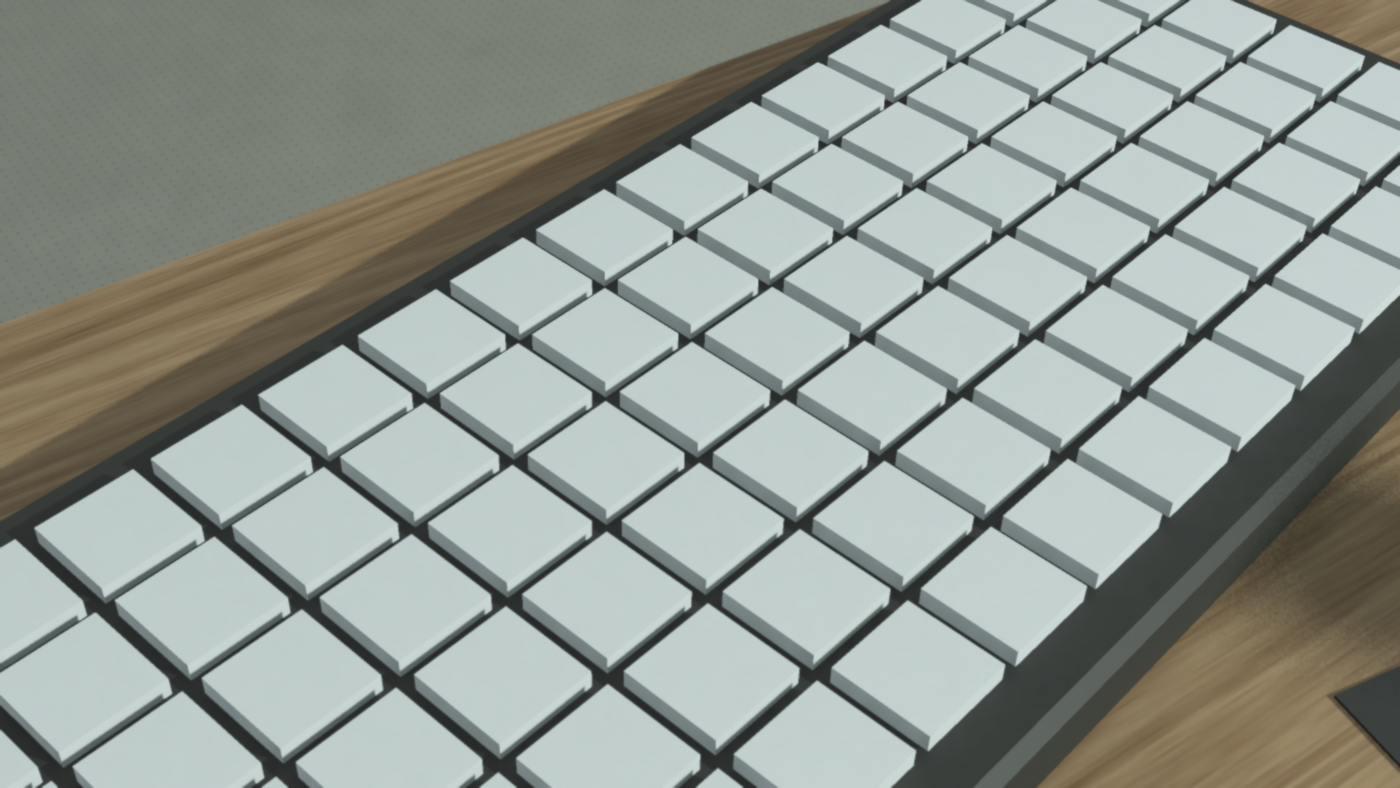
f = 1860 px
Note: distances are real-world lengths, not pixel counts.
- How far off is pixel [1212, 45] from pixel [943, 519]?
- 14.5 cm
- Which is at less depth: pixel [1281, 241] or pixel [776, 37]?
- pixel [1281, 241]
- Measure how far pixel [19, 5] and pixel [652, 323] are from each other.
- 160.0 cm
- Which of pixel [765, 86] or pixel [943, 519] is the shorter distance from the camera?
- pixel [943, 519]
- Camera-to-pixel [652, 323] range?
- 29.1 cm
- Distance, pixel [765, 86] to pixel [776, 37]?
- 139.5 cm
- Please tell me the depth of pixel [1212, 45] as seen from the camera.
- 35.9 cm
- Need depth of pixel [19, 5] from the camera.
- 172.2 cm
